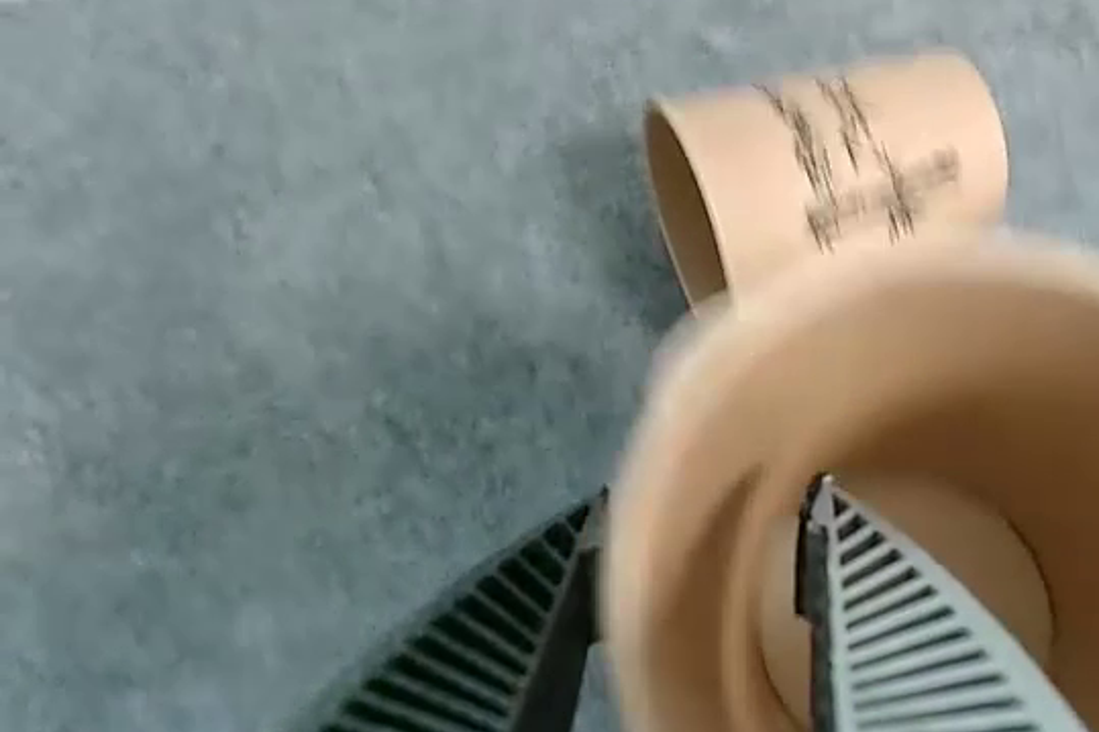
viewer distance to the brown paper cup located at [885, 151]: 25 cm.
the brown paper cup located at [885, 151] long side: 10 cm.
